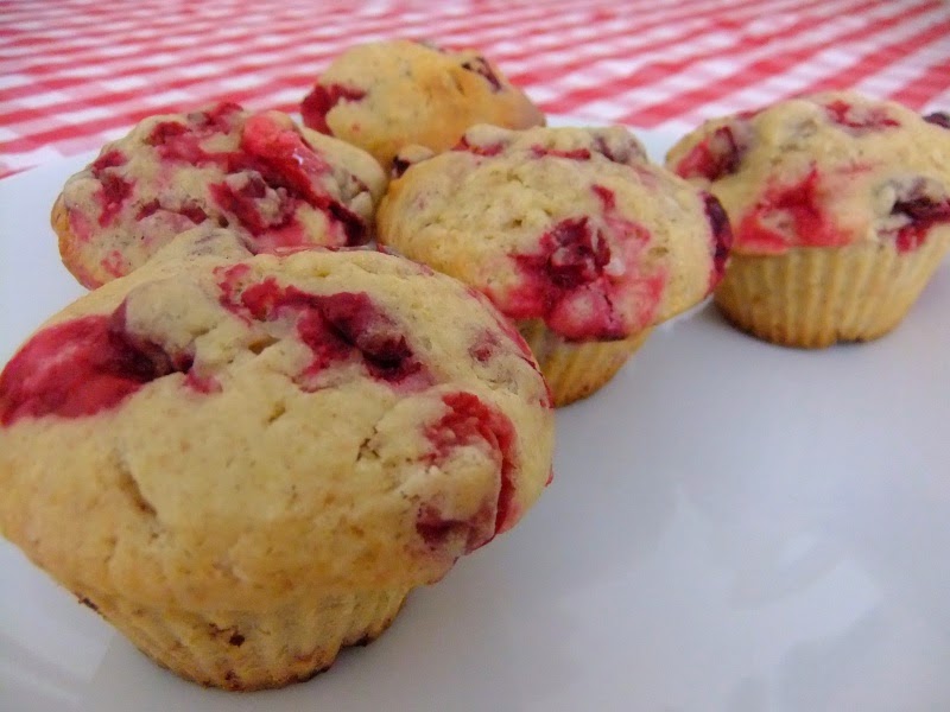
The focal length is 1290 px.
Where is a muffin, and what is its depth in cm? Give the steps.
Pixel: (561, 240)
Opposite edges: (392, 180), (710, 290)
Size in pixels = √((710 − 392)² + (290 − 180)²) = 336 px
Real size ≈ 6.8 cm
Distance = focal length × real size ÷ size in pixels = 1290 × 6.8 ÷ 336 = 26.1 cm
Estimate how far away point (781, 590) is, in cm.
23.7
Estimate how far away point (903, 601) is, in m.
0.235
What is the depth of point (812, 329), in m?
0.303
